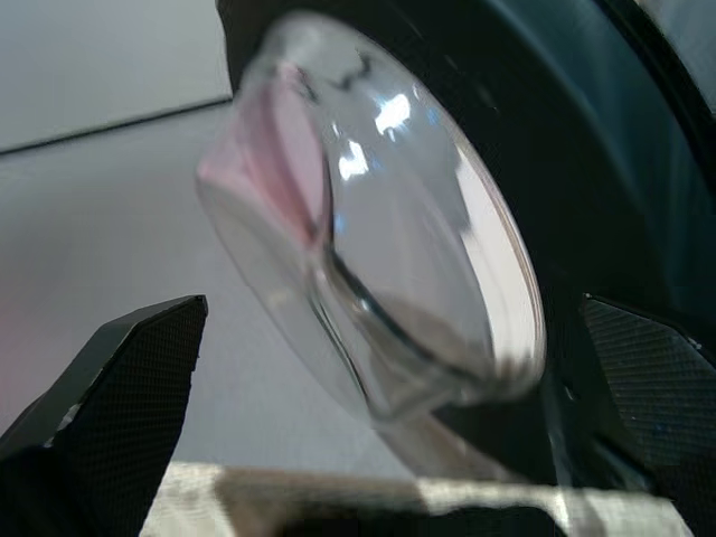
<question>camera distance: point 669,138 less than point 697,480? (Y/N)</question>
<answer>N</answer>
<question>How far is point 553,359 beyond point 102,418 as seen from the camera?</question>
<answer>By about 4.5 in.</answer>
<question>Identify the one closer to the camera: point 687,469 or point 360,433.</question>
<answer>Point 687,469 is closer to the camera.</answer>
